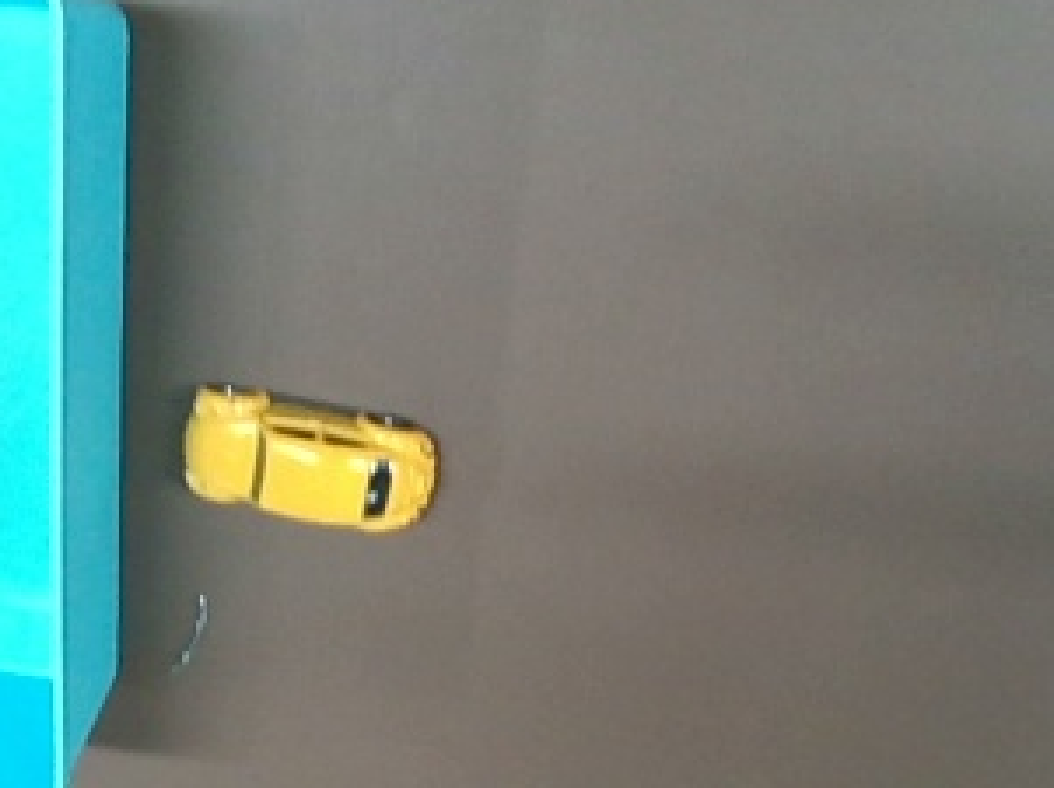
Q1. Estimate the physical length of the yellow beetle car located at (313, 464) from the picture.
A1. 105 mm

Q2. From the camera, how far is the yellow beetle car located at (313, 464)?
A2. 553 mm

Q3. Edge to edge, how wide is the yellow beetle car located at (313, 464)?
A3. 49 mm

